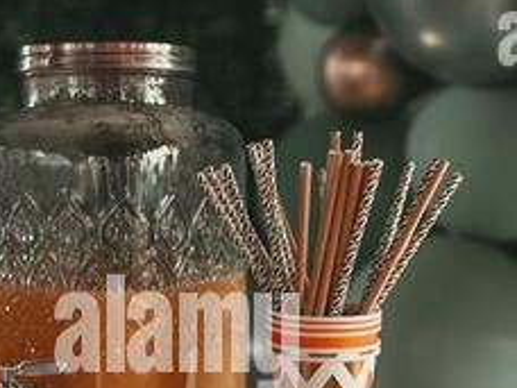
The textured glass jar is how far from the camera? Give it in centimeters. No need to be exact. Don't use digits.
one hundred eleven centimetres
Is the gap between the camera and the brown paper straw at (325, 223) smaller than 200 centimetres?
yes
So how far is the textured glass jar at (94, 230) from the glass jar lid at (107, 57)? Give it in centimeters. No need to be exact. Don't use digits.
twelve centimetres
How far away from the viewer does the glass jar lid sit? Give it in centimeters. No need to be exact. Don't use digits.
one hundred twelve centimetres
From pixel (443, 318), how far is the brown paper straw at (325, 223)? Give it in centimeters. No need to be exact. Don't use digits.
twenty-eight centimetres
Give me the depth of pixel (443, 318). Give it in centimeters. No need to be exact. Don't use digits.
one hundred twenty-eight centimetres
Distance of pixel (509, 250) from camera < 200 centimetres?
yes
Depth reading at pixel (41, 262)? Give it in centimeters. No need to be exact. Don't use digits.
one hundred thirteen centimetres
